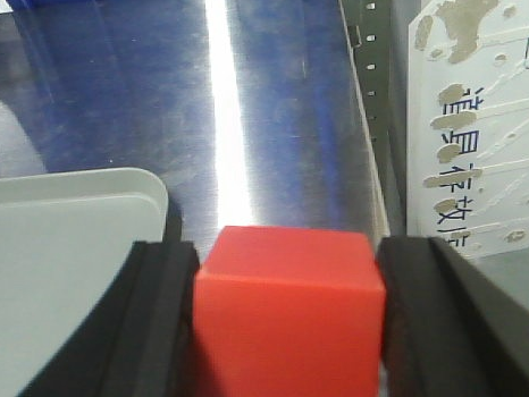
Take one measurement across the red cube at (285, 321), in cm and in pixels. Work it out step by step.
Actual span ≈ 3.3 cm
Edge pixels: (193, 321), (383, 321)
Span in pixels = 383 - 193 = 190 px
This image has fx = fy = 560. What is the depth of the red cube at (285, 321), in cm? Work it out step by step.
Distance = focal length · actual span / span in pixels = 560 · 3.3 / 190 = 9.7 cm
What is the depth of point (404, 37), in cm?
84.2
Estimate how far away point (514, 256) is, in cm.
117.1
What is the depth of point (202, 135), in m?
0.395
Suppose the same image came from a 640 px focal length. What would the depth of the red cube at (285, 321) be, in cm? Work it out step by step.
Distance = focal length · actual span / span in pixels = 640 · 3.3 / 190 = 11.1 cm
